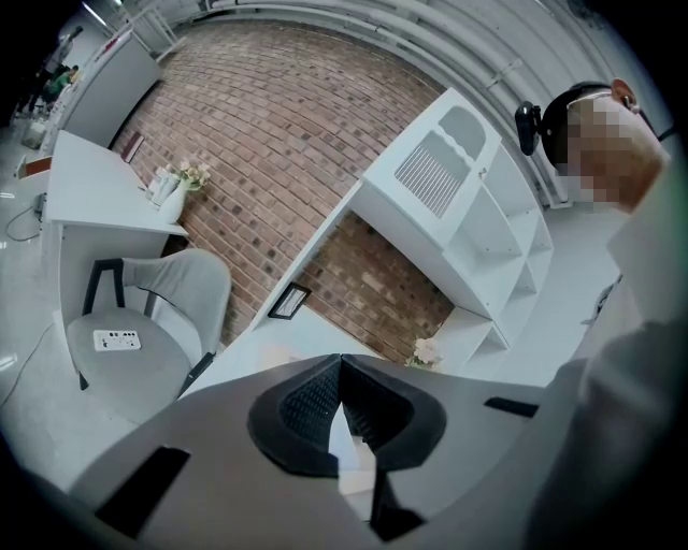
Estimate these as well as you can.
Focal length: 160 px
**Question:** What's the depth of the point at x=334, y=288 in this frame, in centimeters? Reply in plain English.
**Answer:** In camera coordinates, the point at x=334, y=288 has a depth of 72.1 centimetres.

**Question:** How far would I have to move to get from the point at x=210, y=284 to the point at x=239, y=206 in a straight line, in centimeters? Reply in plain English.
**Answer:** As the crow flies, the point at x=210, y=284 to the point at x=239, y=206 is 36.5 centimetres.

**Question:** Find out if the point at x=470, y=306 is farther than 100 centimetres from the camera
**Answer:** no

